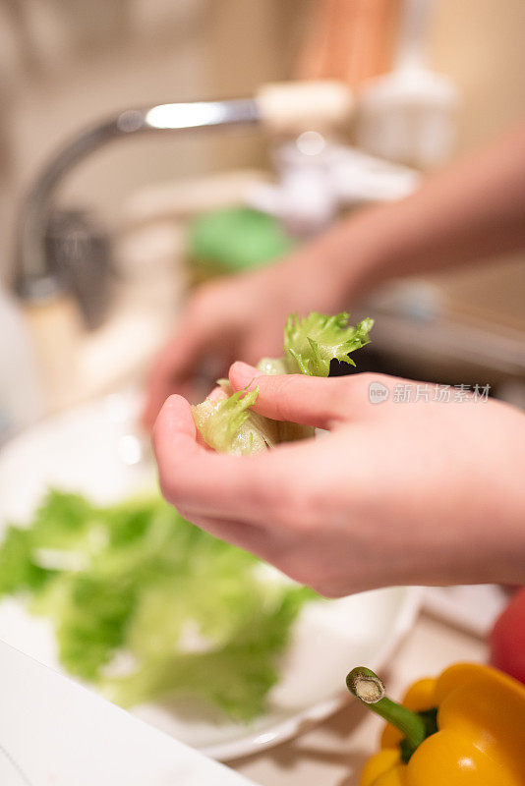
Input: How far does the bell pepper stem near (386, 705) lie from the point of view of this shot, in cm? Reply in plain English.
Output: Relative to the camera, the bell pepper stem near (386, 705) sits at a depth of 34 centimeters.
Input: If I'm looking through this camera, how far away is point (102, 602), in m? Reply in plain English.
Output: Point (102, 602) appears at a camera distance of 0.50 meters.
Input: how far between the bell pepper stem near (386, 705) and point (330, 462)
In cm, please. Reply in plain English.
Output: The straight-line distance between the bell pepper stem near (386, 705) and point (330, 462) is 12 centimeters.
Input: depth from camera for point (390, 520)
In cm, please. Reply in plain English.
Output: The distance from the camera to point (390, 520) is 29 centimeters.
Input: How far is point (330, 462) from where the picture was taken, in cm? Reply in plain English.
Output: The camera sees point (330, 462) at a depth of 28 centimeters.
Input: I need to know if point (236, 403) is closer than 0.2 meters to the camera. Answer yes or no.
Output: no
